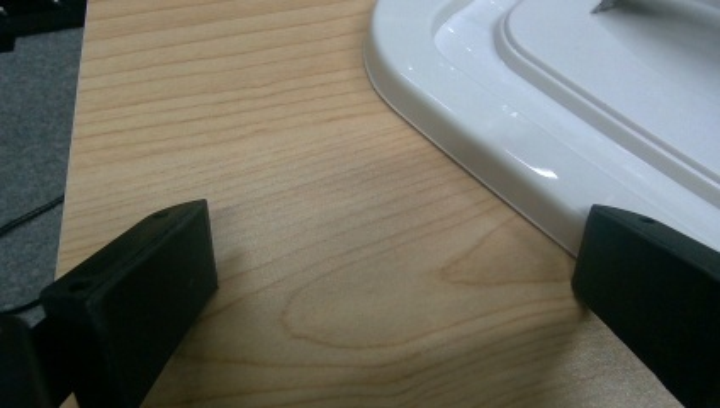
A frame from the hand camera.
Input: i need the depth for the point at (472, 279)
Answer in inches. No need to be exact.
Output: ~4 inches
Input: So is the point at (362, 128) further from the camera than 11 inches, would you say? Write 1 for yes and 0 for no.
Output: 0
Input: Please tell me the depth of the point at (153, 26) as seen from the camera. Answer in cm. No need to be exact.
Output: ~13 centimetres
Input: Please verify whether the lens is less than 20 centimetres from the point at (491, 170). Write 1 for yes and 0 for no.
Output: 1
